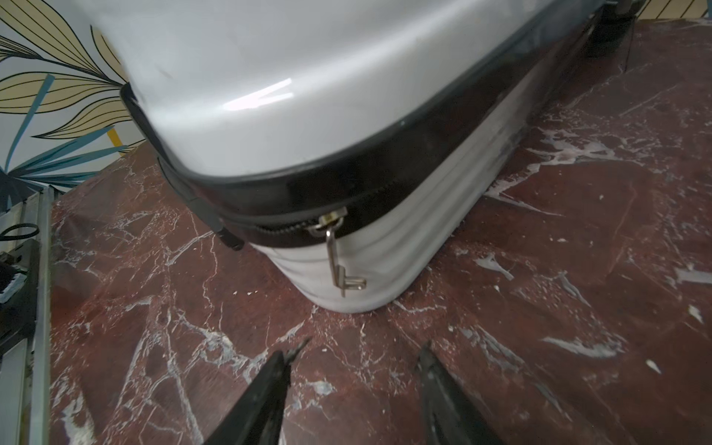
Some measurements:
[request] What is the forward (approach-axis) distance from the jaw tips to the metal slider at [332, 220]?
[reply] 1.7 cm
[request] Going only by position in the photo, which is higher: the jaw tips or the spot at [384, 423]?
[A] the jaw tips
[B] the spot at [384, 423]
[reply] A
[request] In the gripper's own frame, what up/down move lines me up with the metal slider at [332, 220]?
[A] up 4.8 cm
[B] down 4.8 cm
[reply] A
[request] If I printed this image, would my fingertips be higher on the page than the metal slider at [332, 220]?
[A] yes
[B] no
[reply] B
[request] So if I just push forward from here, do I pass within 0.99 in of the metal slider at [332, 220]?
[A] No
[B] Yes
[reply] A
